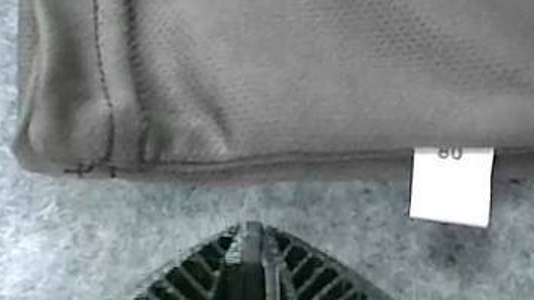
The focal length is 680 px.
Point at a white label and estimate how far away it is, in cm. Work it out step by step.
Pixel: (450, 185)
Opposite edges: (411, 183), (491, 188)
Size in the image = √((491 − 411)² + (188 − 183)²) = 80 px
Real size ≈ 1.4 cm
Distance = focal length × real size / size in the image = 680 × 1.4 / 80 = 11.9 cm
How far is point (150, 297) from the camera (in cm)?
10.5
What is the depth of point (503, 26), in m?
0.14
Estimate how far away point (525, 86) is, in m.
0.13
